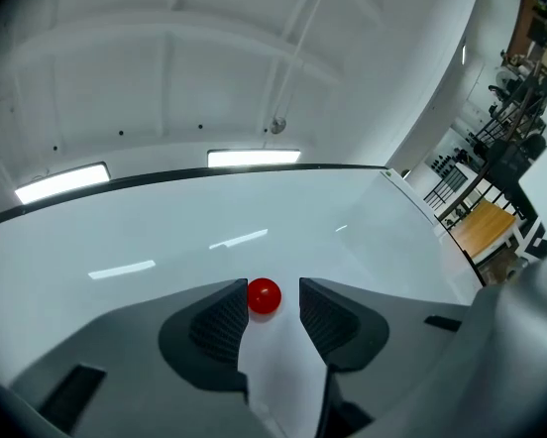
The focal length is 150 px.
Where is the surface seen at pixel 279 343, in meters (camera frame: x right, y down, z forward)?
(0.004, 0.099, 0.102)

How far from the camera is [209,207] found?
16.4cm

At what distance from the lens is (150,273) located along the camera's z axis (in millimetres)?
103

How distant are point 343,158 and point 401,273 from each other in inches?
122.48

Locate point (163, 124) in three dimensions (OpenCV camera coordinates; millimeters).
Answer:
(-1453, -1183, 1472)

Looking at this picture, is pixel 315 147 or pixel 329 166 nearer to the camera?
pixel 329 166

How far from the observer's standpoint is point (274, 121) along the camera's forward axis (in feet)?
4.62

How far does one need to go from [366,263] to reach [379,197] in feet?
0.78

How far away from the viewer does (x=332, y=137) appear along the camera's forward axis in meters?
2.58

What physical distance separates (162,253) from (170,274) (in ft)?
0.07

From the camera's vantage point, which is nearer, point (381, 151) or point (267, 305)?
point (267, 305)

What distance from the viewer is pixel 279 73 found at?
63.01 inches

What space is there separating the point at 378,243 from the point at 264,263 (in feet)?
0.63

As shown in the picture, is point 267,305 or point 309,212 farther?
point 309,212

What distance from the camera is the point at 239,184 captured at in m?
0.20

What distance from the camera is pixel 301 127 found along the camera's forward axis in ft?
7.76

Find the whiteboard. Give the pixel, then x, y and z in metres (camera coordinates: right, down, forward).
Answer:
(164, 240), at (-0.102, 0.022, 0.125)

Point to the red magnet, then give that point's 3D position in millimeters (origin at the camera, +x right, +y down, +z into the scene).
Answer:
(264, 295), at (-8, 61, 114)

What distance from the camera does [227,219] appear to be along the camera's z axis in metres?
0.16
